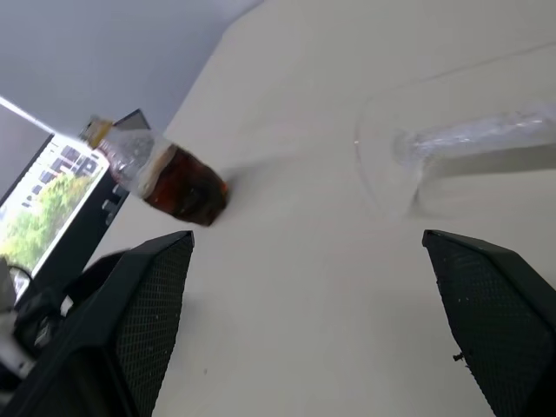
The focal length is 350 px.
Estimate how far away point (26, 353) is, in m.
0.268
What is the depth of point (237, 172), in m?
0.397
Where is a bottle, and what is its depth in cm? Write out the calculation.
Pixel: (151, 167)
Opposite edges: (85, 128), (222, 210)
Size in the image = √((222 − 85)² + (210 − 128)²) = 160 px
Actual size ≈ 15.0 cm
Distance = focal length × actual size ÷ size in the image = 350 × 15.0 ÷ 160 = 32.8 cm
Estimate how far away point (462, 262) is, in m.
0.083
